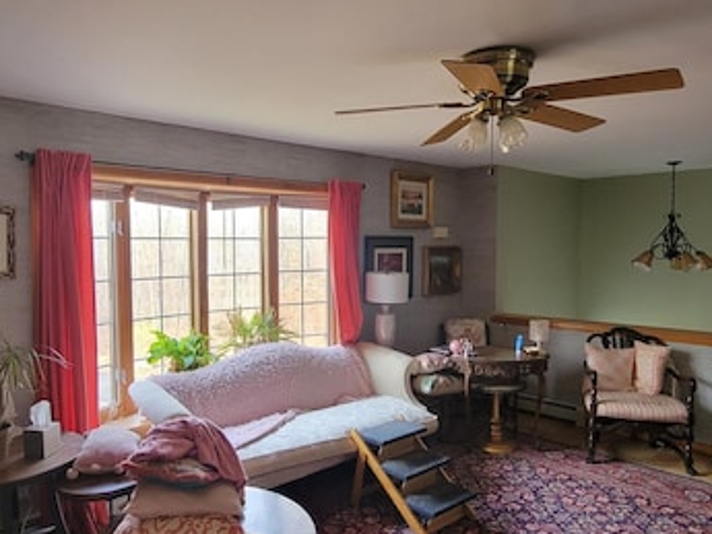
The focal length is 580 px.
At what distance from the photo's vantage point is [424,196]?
5317 millimetres

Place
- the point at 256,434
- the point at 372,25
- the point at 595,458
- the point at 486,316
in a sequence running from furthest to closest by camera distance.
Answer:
the point at 486,316
the point at 595,458
the point at 256,434
the point at 372,25

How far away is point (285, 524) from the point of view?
6.76ft

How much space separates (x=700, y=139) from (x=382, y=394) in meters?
2.94

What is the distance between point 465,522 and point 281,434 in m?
1.14

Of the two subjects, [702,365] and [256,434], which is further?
[702,365]

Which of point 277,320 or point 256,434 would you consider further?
point 277,320

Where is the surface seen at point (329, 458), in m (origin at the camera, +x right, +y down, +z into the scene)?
(-0.17, 1.13, 3.40)

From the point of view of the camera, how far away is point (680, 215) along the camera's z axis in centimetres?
633

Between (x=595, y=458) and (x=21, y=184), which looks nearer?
(x=21, y=184)

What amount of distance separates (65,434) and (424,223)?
345 cm

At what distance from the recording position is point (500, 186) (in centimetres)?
560

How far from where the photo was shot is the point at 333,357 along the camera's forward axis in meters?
4.26

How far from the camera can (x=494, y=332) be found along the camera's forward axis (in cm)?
550

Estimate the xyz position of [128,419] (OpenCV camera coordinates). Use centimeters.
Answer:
(-139, 93, 344)

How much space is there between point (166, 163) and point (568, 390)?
374cm

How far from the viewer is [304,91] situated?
2.80 m

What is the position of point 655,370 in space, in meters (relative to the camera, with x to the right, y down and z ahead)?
(2.14, 0.75, 4.37)

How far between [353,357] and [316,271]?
0.76 meters

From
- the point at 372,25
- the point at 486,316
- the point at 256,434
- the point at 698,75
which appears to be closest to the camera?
the point at 372,25

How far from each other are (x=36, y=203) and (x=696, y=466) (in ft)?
14.8

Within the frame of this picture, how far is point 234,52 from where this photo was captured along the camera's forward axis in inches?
87.2

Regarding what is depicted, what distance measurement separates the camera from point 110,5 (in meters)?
1.75
